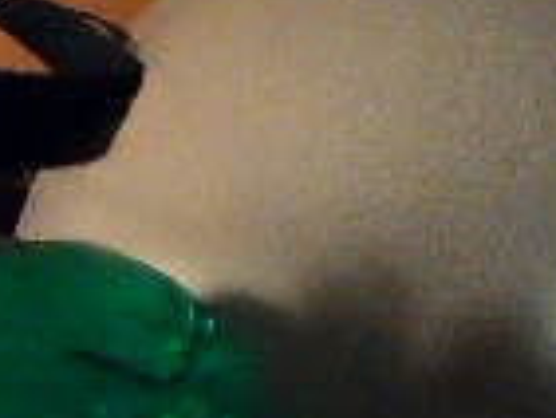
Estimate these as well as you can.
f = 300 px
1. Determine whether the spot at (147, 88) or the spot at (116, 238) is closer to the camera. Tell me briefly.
The spot at (116, 238) sits closer.
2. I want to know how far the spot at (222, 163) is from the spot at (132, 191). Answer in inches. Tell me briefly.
My estimate is 1.8 inches.
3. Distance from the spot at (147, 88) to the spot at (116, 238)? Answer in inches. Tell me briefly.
roughly 2.9 inches
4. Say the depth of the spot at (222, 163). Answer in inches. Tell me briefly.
Depth: 3.1 inches.
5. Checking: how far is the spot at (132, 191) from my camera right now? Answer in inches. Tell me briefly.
Approximately 4.1 inches.
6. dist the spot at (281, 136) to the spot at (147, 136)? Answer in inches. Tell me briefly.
About 2.6 inches.
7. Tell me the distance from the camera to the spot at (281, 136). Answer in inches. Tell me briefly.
Roughly 2.8 inches.
